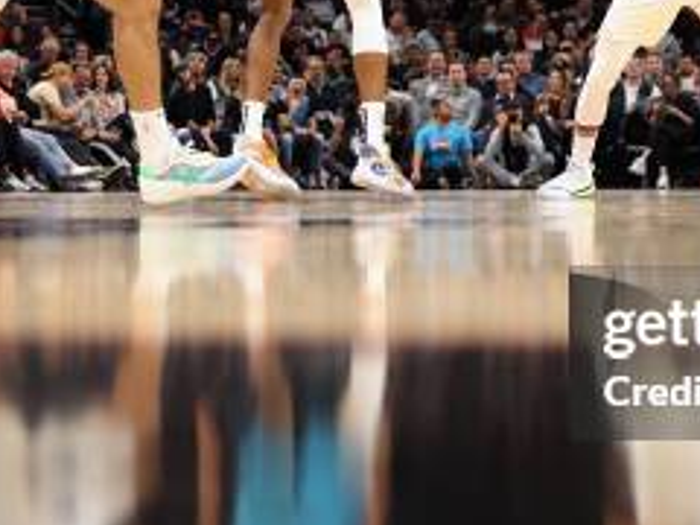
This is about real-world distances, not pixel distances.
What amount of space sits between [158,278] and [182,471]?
2.11 meters

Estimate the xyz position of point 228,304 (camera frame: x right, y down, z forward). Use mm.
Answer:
(-187, 65, 3326)

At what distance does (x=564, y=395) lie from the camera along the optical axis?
2.20 metres

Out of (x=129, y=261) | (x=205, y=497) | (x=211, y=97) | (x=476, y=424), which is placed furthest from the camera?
(x=211, y=97)

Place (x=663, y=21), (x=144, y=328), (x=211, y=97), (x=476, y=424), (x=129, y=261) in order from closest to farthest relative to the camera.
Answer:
1. (x=476, y=424)
2. (x=144, y=328)
3. (x=129, y=261)
4. (x=663, y=21)
5. (x=211, y=97)

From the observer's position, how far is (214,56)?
18348mm

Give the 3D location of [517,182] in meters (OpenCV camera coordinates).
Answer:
(1.23, -0.59, 15.68)

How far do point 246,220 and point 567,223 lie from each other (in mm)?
910

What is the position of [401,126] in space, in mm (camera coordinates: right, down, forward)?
(402, -1069, 16822)

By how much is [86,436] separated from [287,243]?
2938 millimetres

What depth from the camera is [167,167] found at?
6.93m

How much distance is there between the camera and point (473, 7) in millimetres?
22521

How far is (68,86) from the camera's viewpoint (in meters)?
15.3

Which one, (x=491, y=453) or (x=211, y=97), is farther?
(x=211, y=97)

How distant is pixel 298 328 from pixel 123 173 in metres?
12.2

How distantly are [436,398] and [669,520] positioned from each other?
65 cm

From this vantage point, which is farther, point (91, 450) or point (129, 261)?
point (129, 261)

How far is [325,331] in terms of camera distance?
9.53ft

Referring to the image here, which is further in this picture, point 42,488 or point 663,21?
point 663,21

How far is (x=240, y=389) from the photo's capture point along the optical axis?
7.54 ft

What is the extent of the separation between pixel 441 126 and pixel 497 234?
10488 mm

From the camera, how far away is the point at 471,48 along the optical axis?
70.5 ft

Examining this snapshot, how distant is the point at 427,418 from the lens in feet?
6.73
